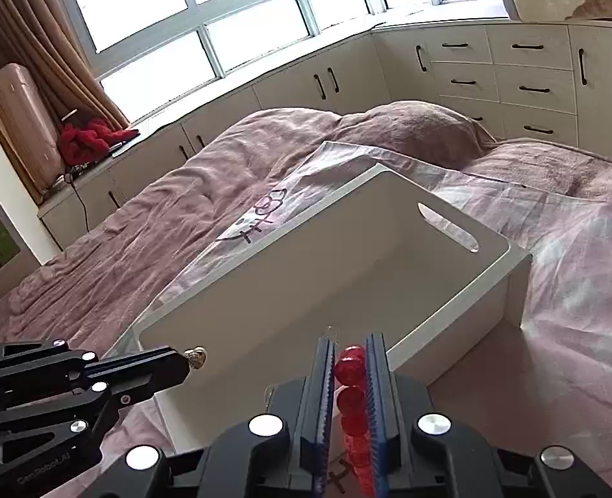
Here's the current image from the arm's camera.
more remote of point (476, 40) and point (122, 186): Point (122, 186).
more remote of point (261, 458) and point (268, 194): Point (268, 194).
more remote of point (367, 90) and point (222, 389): Point (367, 90).
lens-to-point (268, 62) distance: 1.91 meters.
